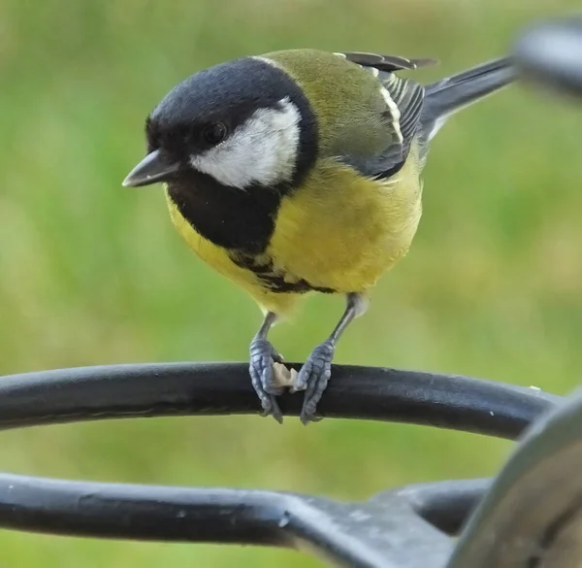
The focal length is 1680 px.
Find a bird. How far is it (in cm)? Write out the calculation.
Position in the image: (303, 180)
Opposite edges: (250, 378), (375, 54)
Span in the image = √((375 - 250)² + (378 - 54)²) = 347 px
Actual span ≈ 6.2 cm
Depth = focal length × actual span / span in the image = 1680 × 6.2 / 347 = 30.0 cm
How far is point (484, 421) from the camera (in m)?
0.230
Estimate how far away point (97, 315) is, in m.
0.441
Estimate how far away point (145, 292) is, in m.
0.444
